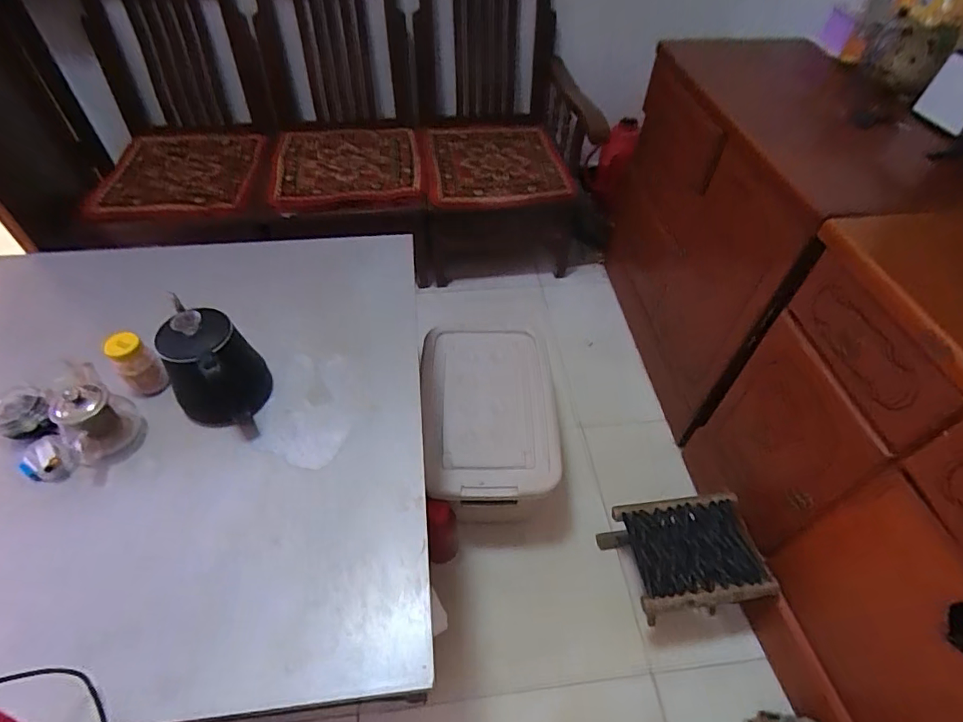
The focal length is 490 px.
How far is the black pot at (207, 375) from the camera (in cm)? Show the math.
Opposite edges: (154, 342), (273, 386)
Real span: about 19.7 cm
Apparent span = sqrt((273 - 154)^2 + (386 - 342)^2) = 127 px
Distance from the camera = focal length * real span / apparent span = 490 * 19.7 / 127 = 76.0 cm
